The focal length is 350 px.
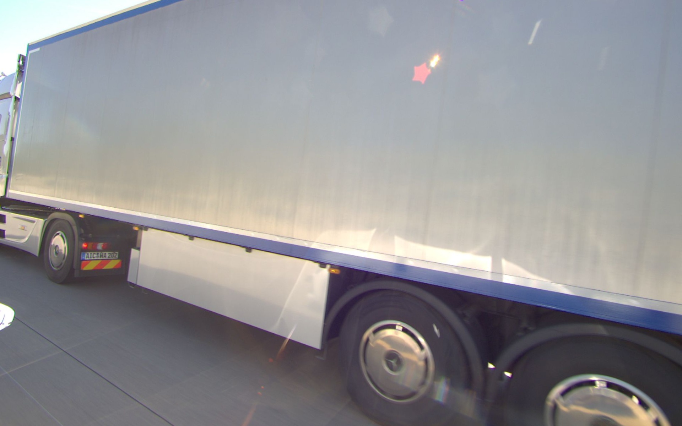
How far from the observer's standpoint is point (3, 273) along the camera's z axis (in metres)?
5.72

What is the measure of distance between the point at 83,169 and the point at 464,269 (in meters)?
5.94

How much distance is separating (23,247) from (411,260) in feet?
23.8

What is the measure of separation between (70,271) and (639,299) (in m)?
7.98

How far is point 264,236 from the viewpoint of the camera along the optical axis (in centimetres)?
328

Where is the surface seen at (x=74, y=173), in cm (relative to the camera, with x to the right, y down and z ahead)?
(-397, -70, 520)

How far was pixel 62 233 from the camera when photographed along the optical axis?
17.9 ft

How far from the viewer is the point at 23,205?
21.6 feet

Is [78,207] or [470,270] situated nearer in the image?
[470,270]

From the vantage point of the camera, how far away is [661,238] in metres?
2.02

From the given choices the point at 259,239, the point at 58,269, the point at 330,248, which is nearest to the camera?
the point at 330,248

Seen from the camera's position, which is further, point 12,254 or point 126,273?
point 12,254

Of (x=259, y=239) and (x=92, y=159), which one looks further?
(x=92, y=159)

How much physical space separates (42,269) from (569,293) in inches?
316

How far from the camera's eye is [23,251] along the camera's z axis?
20.0 feet

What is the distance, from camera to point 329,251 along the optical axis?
289 centimetres

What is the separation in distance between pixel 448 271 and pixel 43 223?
727 cm

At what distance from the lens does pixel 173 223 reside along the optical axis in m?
3.95

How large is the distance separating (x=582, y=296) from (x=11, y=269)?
27.0 ft

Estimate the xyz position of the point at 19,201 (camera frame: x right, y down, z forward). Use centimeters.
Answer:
(-590, -37, 639)

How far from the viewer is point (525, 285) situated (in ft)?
6.92

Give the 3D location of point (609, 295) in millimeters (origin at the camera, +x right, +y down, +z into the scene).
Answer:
(1468, 385, 1932)

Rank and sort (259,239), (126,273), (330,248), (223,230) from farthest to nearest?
1. (126,273)
2. (223,230)
3. (259,239)
4. (330,248)
